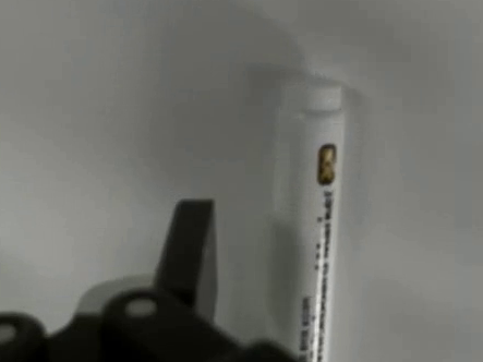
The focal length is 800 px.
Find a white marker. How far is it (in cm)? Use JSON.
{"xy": [311, 152], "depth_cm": 16.9}
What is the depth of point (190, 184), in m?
0.186
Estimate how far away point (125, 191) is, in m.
0.187
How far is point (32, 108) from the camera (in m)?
0.183
